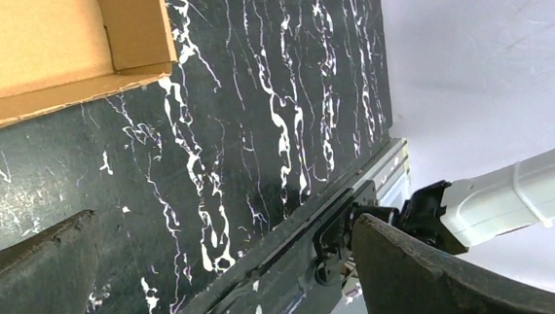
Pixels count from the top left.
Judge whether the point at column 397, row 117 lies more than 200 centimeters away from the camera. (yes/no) No
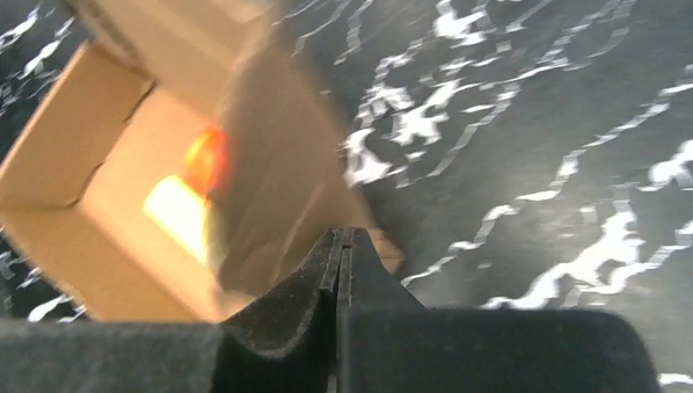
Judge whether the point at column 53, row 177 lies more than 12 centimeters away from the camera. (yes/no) Yes
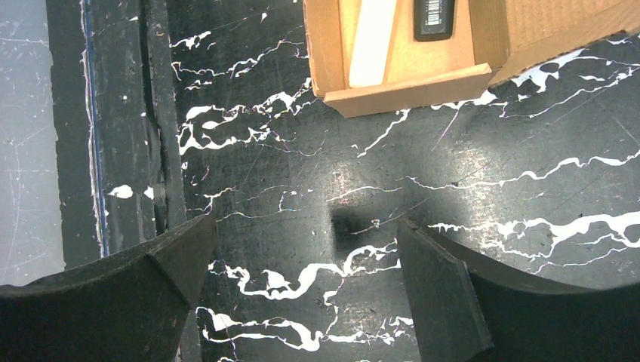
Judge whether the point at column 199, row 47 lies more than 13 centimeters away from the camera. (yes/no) Yes
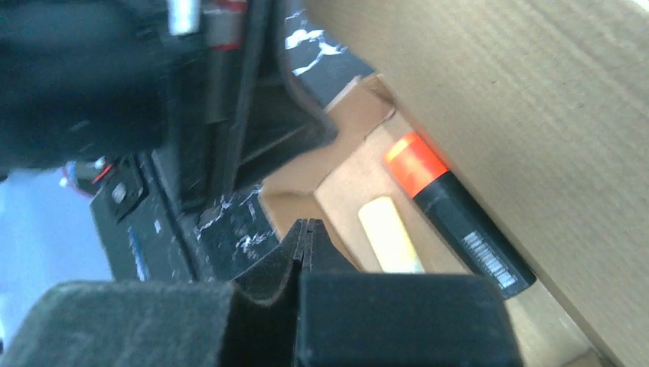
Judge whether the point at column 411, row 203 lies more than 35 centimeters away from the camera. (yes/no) No
